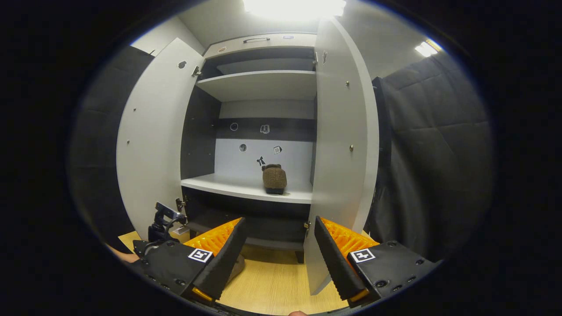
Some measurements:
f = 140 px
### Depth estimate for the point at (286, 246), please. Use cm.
approx. 36.7 cm

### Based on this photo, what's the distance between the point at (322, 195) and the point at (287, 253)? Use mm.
approx. 394 mm

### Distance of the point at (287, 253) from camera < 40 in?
yes

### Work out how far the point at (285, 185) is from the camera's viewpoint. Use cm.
approx. 43.3 cm

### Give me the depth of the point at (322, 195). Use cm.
approx. 26.0 cm

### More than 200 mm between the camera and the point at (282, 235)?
yes

